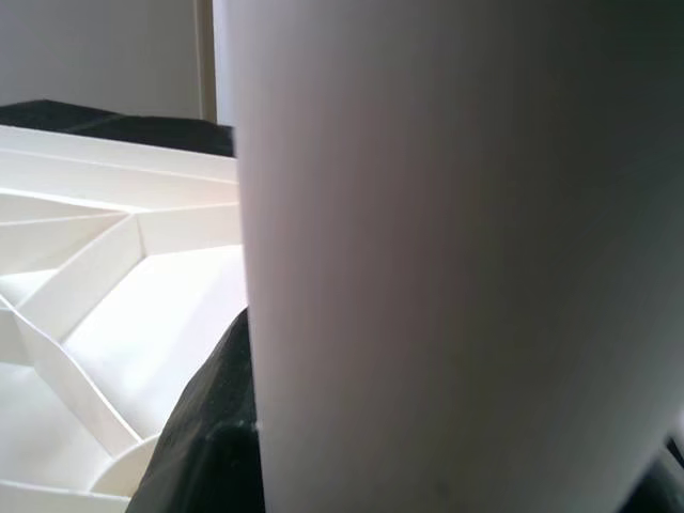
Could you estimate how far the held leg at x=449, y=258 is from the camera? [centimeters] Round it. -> The camera is 5 cm from the held leg at x=449, y=258.
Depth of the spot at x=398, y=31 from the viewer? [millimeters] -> Looks like 48 mm.
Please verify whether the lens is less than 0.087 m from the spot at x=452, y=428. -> yep
